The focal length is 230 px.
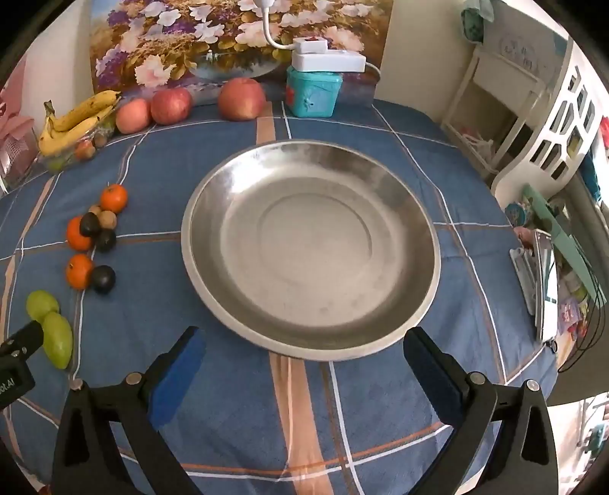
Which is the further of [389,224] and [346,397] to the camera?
[389,224]

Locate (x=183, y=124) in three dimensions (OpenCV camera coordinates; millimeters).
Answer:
(-198, -226, 300)

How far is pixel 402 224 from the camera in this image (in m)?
0.231

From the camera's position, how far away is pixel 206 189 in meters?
0.198

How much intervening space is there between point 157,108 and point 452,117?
26.72 inches

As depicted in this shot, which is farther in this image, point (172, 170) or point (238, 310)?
point (172, 170)

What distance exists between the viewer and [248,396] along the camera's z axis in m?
0.145

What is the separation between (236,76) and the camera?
31.4 centimetres

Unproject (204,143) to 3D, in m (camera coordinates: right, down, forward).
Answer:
(-0.135, -0.160, 0.268)

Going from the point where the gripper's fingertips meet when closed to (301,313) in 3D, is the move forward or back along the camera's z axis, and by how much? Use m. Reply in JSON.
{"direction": "forward", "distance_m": 0.053}

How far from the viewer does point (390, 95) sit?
0.441m

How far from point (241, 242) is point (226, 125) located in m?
0.221

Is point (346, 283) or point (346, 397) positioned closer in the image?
point (346, 397)

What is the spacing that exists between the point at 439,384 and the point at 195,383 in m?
0.158

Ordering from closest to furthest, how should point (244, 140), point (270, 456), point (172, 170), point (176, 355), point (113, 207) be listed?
1. point (176, 355)
2. point (270, 456)
3. point (113, 207)
4. point (172, 170)
5. point (244, 140)

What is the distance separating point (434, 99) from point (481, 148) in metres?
0.179

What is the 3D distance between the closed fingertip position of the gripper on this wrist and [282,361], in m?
0.053

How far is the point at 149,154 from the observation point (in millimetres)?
253

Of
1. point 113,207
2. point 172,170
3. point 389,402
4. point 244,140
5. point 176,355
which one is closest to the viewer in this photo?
point 176,355

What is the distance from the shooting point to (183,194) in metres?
0.226

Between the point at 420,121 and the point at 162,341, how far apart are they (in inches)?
24.31

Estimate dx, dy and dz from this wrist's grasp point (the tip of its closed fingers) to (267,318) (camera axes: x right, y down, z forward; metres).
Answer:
(-0.028, 0.007, 0.043)

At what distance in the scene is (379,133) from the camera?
34.6 centimetres

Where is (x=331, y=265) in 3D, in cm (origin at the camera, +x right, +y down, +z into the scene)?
(2.5, 0.4, 20.8)

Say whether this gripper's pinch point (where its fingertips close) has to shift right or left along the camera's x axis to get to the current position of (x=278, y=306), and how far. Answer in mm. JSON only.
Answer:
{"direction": "left", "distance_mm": 21}

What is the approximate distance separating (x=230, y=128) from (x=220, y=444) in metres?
0.374

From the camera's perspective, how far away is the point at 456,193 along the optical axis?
29.7 cm
